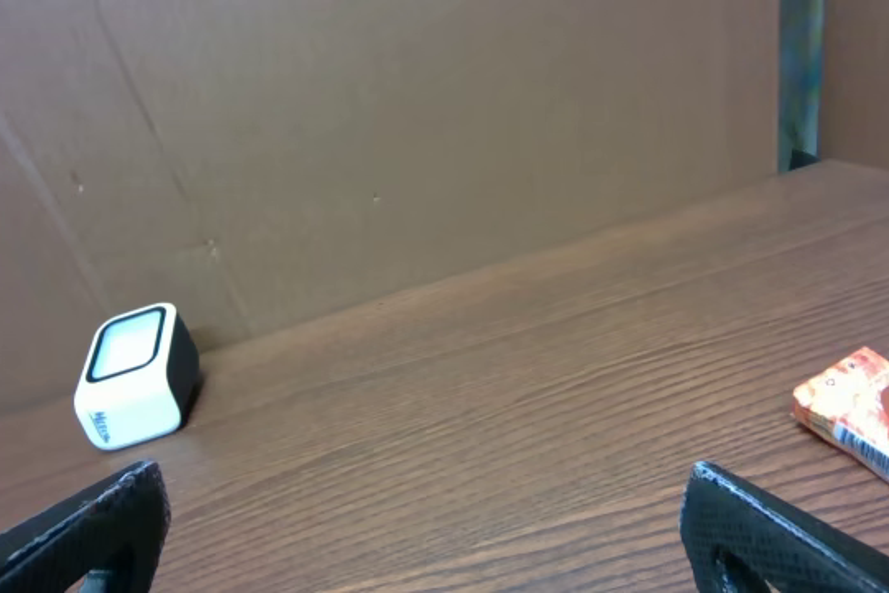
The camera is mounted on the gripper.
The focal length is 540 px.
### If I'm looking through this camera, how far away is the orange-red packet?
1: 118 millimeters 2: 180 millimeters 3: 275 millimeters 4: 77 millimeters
3

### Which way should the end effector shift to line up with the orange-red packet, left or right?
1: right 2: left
1

